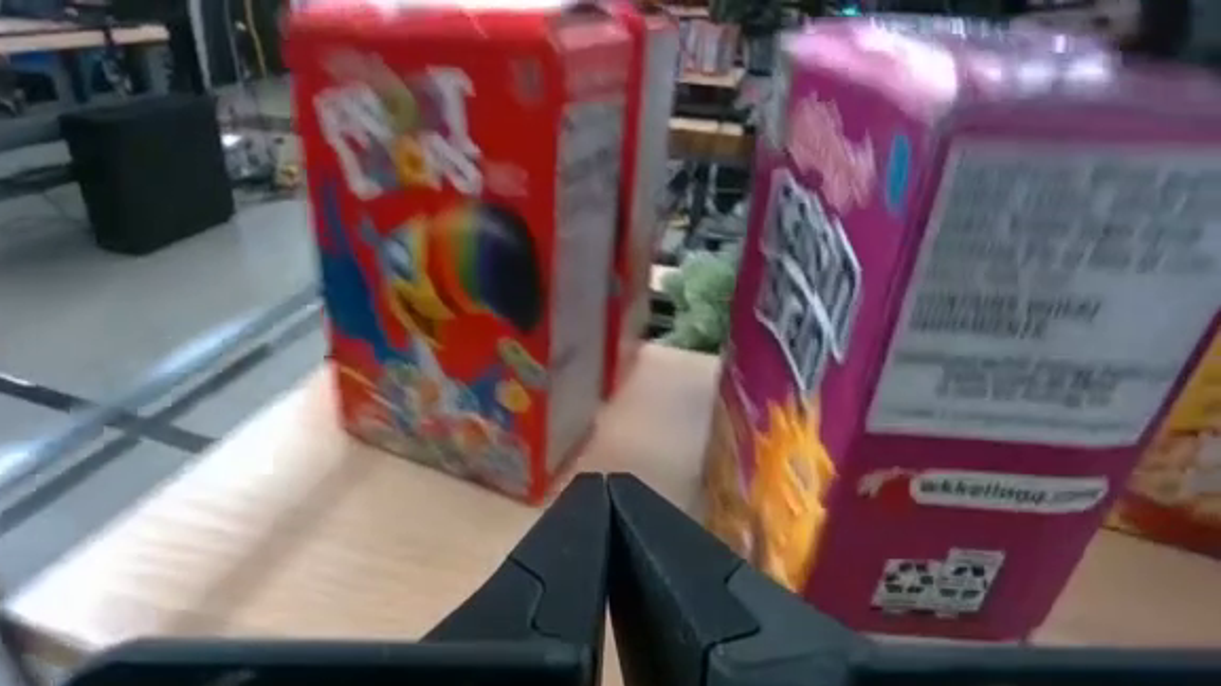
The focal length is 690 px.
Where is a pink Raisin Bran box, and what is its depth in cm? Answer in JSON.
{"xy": [978, 295], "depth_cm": 10.4}
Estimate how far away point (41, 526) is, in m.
1.45
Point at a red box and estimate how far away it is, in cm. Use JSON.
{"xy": [462, 96], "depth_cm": 14.8}
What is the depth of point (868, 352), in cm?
11.1
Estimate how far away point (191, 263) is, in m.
2.77
